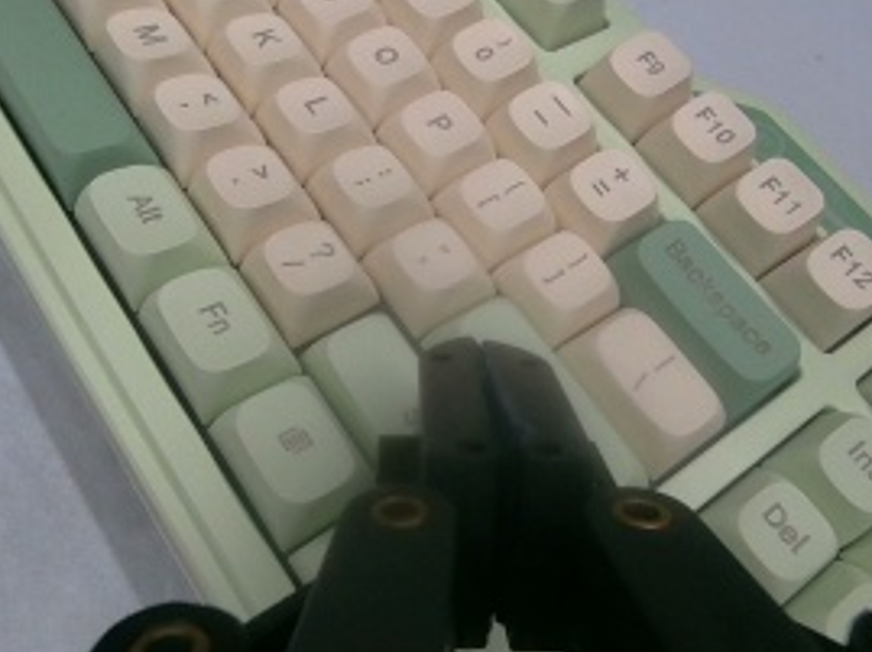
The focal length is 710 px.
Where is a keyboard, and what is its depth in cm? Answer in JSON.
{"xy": [309, 183], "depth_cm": 12.7}
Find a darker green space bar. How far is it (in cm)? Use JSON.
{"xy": [79, 131], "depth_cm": 12.0}
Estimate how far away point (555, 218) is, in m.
0.132
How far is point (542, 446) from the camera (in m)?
0.078
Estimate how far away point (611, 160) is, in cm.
13.2
